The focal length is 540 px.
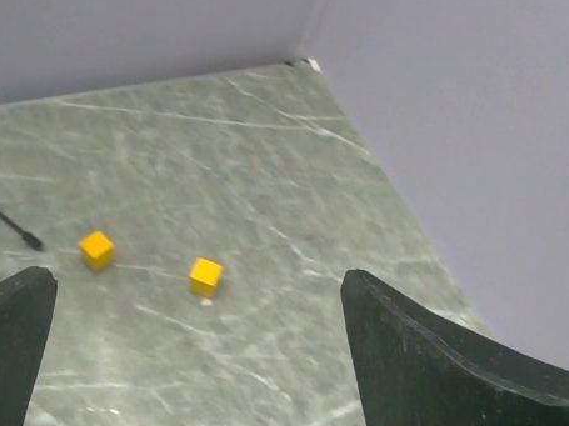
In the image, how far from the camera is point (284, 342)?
1.741ft

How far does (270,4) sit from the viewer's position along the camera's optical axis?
751 mm

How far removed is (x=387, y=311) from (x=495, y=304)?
509 mm

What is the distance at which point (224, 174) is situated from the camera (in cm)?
64.5

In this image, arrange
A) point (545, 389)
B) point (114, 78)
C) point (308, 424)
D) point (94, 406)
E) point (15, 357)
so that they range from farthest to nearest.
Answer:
point (114, 78), point (308, 424), point (94, 406), point (15, 357), point (545, 389)

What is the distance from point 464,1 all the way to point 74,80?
48.2 cm

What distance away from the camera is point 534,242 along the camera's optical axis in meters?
0.527

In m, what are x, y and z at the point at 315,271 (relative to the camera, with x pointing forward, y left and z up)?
(0.589, -0.031, -0.063)

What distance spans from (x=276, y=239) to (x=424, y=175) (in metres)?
0.187

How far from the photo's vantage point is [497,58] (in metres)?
0.525

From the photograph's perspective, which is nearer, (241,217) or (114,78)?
(241,217)

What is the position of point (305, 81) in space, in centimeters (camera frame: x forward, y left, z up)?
(77.9, -2.7, 18.6)

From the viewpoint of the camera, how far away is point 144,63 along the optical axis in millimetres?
732

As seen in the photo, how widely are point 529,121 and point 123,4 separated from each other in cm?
47.2

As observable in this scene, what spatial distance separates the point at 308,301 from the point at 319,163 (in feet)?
0.646

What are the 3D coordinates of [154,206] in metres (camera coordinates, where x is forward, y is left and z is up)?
(0.595, 0.147, 0.007)

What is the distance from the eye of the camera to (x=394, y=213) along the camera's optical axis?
66.2 centimetres

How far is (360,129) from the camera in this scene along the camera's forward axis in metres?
0.739

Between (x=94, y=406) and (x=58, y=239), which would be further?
(x=58, y=239)

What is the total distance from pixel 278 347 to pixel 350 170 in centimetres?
26.2

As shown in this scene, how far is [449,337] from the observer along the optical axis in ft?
0.324

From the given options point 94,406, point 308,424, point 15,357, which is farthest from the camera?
point 308,424

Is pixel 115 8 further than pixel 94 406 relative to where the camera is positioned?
Yes
